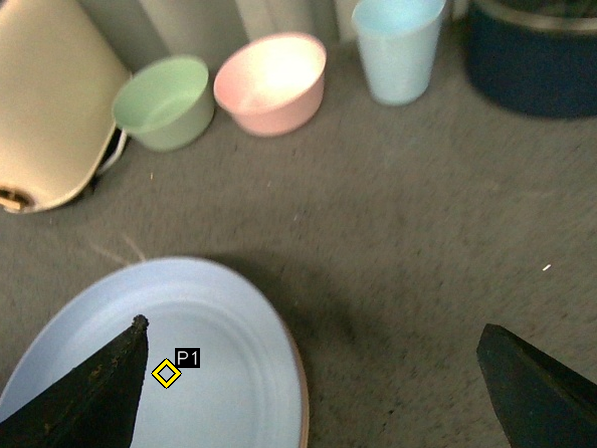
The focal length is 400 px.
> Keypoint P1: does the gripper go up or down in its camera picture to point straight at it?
down
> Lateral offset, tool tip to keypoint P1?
left by 8.9 cm
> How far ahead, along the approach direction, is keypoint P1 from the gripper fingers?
approx. 13.1 cm
